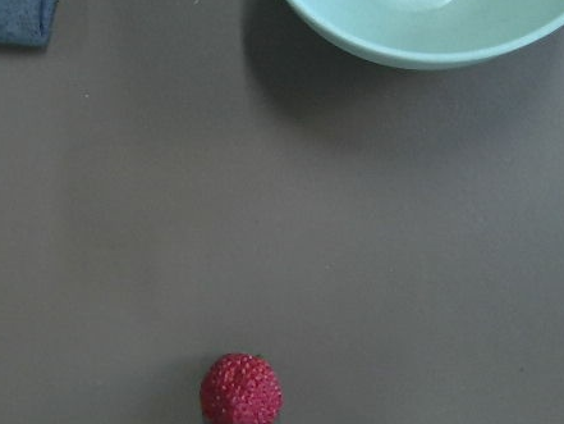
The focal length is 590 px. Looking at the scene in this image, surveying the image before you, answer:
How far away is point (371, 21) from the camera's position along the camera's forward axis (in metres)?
0.243

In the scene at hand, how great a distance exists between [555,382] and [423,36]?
0.490 feet

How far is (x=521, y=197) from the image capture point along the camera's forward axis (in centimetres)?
25.1

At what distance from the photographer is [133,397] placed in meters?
0.254

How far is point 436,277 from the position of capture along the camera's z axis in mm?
251

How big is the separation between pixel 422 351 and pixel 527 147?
0.313 feet

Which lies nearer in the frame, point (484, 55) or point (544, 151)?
point (484, 55)

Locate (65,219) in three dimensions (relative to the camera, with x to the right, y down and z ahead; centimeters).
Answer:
(-9.7, 0.3, 26.2)

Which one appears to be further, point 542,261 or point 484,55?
point 542,261

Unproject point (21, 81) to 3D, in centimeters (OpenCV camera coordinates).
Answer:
(-12.1, -6.0, 26.7)

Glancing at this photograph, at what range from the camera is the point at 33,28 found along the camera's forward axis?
0.257m

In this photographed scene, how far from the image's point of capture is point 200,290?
0.256 meters

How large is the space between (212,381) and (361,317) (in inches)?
2.64

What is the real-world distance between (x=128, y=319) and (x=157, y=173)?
0.065 m

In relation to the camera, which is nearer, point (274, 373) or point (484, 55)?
point (484, 55)

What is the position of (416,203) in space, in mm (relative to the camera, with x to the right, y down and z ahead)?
(57, -4, 253)

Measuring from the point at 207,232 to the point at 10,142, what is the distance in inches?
3.97

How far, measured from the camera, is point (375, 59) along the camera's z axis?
0.699 ft

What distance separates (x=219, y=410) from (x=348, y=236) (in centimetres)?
8.8

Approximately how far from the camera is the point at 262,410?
0.750ft

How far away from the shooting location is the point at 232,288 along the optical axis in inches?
10.05
